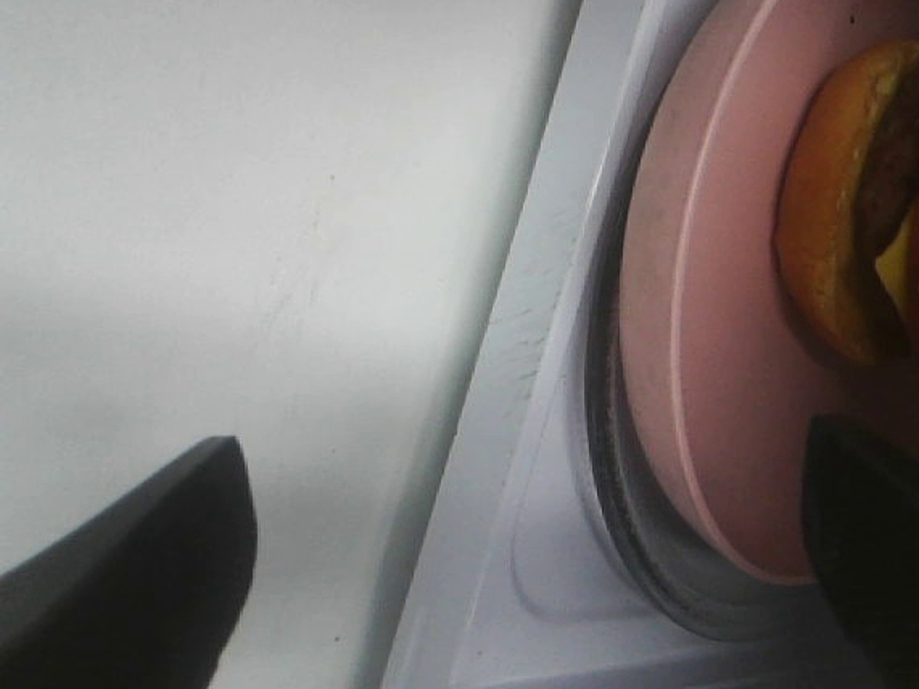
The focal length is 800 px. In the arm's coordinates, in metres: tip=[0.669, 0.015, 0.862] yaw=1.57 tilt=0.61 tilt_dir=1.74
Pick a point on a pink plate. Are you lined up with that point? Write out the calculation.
Pink plate: pixel (728, 375)
Where the gripper would land if lowered vertically: (256, 293)
Error right in the image ~ 0.128 m
Error up in the image ~ -0.034 m
Image right, in the arm's axes = (cos(yaw), sin(yaw)) = (cos(1.57), sin(1.57)) = (0.001, 1.000)
Image up, in the arm's axes = (-sin(yaw), cos(yaw)) = (-1.000, 0.001)
Move = error right * image right + error up * image up = 0.128 * (0.001, 1.000) + (-0.034) * (-1.000, 0.001) = (0.034, 0.128) m
New position = tip + move = (0.669, 0.015) + (0.034, 0.128) = (0.703, 0.143) m
Distance to move = sqrt(0.034**2 + 0.128**2) = 0.132 m
Lined up (within 0.02 m)? 0.132 >= 0.02, so no
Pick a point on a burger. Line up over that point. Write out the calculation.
Burger: pixel (903, 237)
Where the gripper would land if lowered vertically: (256, 293)
Error right in the image ~ 0.147 m
Error up in the image ~ 0.015 m
Image right, in the arm's axes = (cos(yaw), sin(yaw)) = (cos(1.57), sin(1.57)) = (0.001, 1.000)
Image up, in the arm's axes = (-sin(yaw), cos(yaw)) = (-1.000, 0.001)
Move = error right * image right + error up * image up = 0.147 * (0.001, 1.000) + 0.015 * (-1.000, 0.001) = (-0.015, 0.147) m
New position = tip + move = (0.669, 0.015) + (-0.015, 0.147) = (0.654, 0.162) m
Distance to move = sqrt((-0.015)**2 + 0.147**2) = 0.148 m
Lined up to begin with (within 0.02 m)? 0.148 >= 0.02, so no
